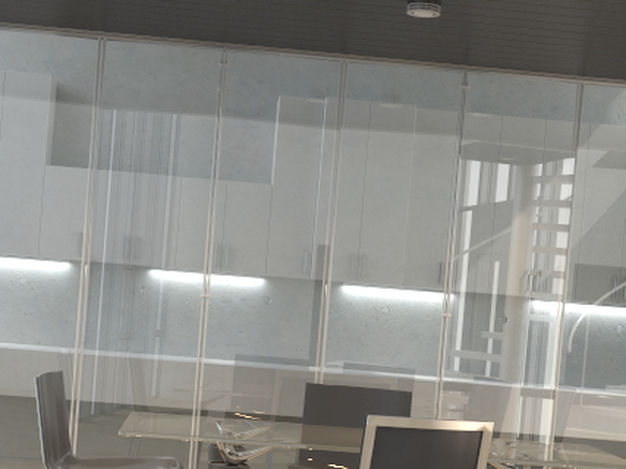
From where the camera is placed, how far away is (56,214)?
7.10m

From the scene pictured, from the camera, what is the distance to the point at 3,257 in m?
7.05

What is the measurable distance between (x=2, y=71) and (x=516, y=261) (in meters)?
3.00

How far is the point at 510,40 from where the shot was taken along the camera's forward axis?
6520 mm

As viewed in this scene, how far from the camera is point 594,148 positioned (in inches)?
290

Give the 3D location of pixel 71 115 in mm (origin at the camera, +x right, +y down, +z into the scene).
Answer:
(-1318, -646, 7140)

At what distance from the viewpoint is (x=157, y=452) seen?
7060 millimetres

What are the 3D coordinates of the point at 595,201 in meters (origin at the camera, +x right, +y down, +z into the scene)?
(1.58, -0.18, 7.36)

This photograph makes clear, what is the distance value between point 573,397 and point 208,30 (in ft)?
9.36

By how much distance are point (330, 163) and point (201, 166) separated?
0.71 m

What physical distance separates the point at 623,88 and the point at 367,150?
4.86 feet

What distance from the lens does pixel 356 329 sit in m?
7.21

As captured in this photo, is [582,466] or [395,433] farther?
[582,466]

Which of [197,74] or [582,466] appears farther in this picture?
[197,74]

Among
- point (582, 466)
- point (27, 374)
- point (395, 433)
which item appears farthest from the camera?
point (27, 374)

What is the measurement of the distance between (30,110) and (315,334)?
1.98 metres

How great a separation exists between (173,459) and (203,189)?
5.75 feet

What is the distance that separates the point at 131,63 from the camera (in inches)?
283

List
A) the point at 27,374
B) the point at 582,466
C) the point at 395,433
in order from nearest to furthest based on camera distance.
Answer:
the point at 395,433 < the point at 582,466 < the point at 27,374

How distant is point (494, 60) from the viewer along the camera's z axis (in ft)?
23.1

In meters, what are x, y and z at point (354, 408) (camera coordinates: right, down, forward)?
(0.21, 0.89, 6.59)

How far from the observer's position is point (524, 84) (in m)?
7.33
